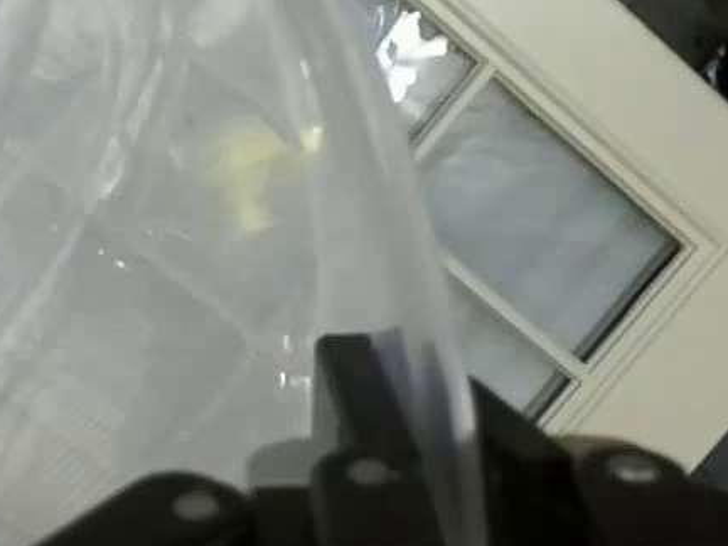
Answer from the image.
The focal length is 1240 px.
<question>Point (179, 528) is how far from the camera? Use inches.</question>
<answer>about 4.5 inches</answer>
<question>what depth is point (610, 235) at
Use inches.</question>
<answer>about 54.4 inches</answer>
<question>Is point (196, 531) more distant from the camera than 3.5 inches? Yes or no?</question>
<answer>yes</answer>
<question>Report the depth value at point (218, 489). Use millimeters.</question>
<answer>about 121 millimeters</answer>
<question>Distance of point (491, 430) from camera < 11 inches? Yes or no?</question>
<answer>yes</answer>
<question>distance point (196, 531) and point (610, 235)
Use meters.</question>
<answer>about 1.299 meters</answer>
